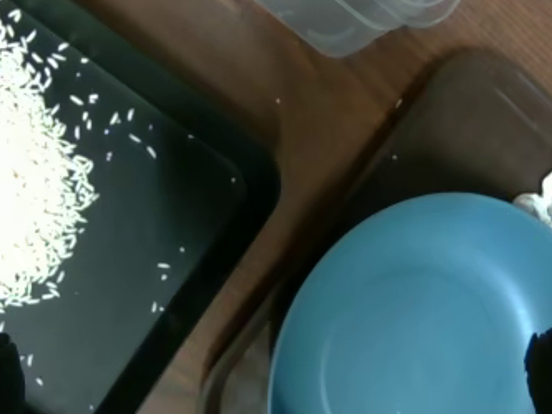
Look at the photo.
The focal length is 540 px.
Q1. Forward gap along the gripper's pointing direction between gripper tips and the brown tray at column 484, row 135, in millimeters? No need to be exact.
A1. 251 millimetres forward.

Q2. Relative to the gripper, how far over to the left or right is the brown tray, in millimeters? No need to be exact.
A2. Around 137 millimetres right.

